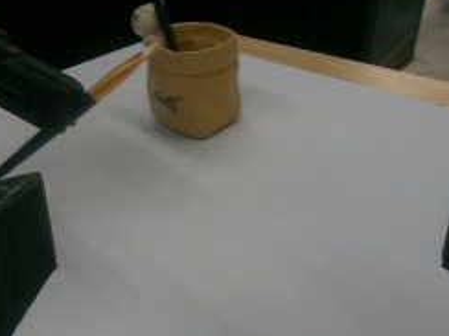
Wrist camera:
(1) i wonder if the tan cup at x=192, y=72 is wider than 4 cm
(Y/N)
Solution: Y
